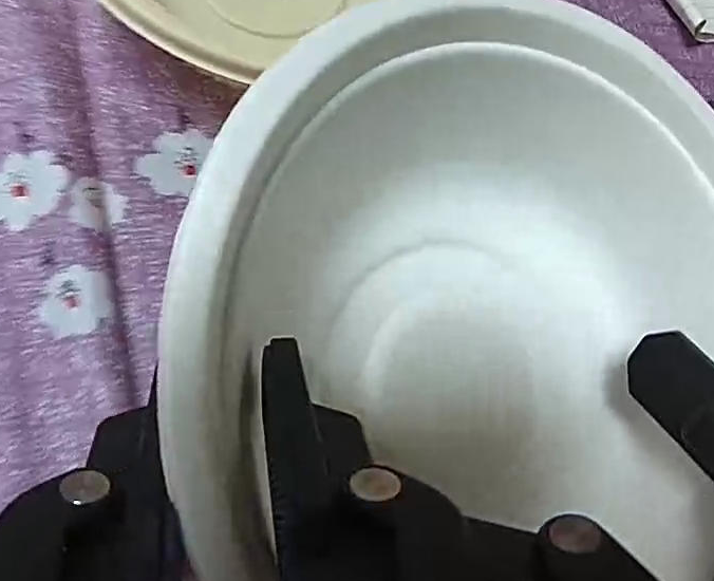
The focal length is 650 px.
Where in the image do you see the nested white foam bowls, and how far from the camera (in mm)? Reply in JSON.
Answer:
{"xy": [485, 238], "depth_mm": 161}

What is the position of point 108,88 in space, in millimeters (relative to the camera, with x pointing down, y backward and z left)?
(-59, -174, 73)

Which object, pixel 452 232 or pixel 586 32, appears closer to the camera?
pixel 586 32

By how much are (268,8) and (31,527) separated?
0.18 m

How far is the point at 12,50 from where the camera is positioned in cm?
16.8

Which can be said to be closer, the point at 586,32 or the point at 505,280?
the point at 586,32

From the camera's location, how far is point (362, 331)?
0.490 ft

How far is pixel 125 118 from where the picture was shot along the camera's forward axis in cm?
17.3

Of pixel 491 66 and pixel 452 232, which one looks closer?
pixel 491 66

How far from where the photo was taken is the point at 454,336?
0.16m

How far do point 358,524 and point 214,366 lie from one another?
33 mm

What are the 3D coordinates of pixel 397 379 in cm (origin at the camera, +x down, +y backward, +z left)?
(2.1, -15.2, -1.0)

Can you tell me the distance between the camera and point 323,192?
13.1cm

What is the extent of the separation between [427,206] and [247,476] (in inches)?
3.07

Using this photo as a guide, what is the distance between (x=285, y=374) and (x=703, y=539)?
0.375 ft

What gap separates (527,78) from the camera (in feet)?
0.46

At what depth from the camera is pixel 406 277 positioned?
15.4 cm

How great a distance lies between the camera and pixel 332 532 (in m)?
0.08
